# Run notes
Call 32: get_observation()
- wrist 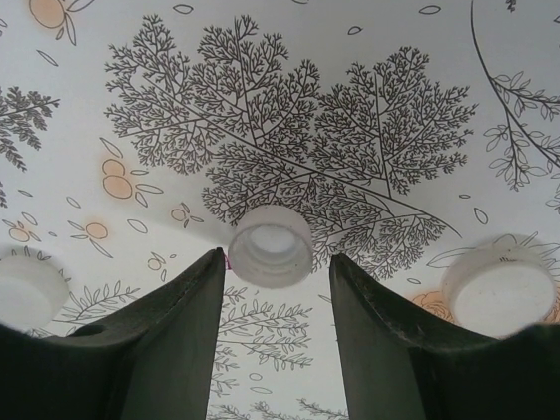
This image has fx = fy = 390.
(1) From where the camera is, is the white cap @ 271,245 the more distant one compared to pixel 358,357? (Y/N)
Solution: Y
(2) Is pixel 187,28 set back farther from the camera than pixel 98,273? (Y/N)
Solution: N
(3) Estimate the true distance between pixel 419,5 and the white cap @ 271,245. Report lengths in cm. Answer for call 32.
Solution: ~9.3 cm
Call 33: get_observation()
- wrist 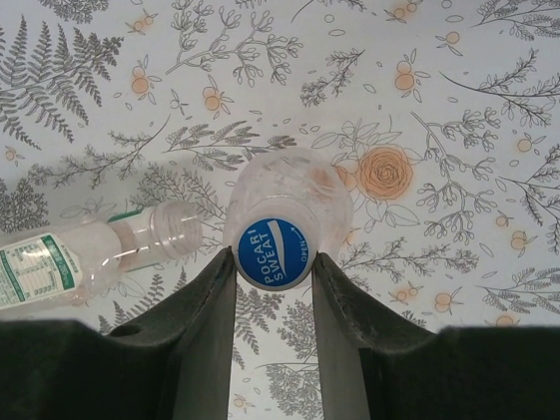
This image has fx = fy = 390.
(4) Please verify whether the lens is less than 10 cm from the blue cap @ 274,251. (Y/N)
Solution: N
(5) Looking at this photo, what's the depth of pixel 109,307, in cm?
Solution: ~32.4 cm
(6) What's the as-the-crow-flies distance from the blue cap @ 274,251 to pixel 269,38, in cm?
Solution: ~20.4 cm
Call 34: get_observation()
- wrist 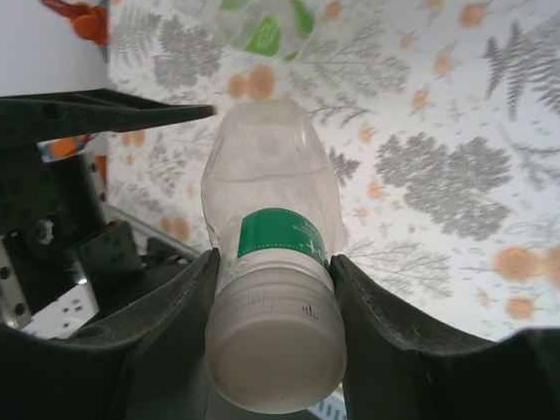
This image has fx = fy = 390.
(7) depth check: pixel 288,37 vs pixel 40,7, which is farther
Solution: pixel 40,7
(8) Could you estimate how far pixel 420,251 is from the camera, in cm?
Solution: ~38.1 cm
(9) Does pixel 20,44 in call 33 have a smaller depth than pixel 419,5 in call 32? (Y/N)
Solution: N
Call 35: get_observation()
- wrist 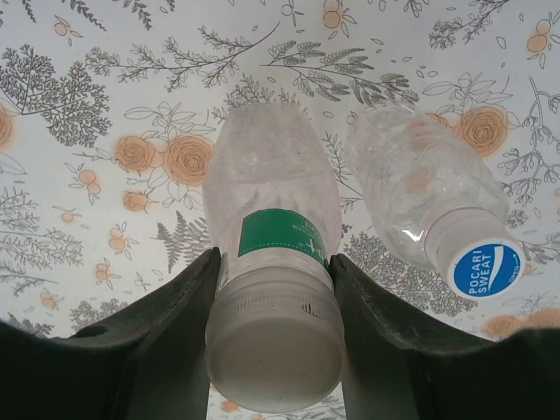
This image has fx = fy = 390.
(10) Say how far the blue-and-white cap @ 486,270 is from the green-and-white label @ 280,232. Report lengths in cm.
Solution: ~7.9 cm
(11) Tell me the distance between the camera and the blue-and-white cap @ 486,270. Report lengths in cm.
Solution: ~14.6 cm
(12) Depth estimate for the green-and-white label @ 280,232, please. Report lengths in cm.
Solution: ~13.4 cm
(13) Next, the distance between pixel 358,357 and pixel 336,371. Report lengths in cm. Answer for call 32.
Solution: ~11.0 cm
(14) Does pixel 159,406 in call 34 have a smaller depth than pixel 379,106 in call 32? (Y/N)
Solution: Y
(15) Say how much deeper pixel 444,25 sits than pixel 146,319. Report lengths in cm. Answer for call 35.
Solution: ~17.4 cm
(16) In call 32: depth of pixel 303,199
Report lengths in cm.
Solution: ~14.5 cm
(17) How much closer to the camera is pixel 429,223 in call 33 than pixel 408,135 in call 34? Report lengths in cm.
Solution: 8.8 cm
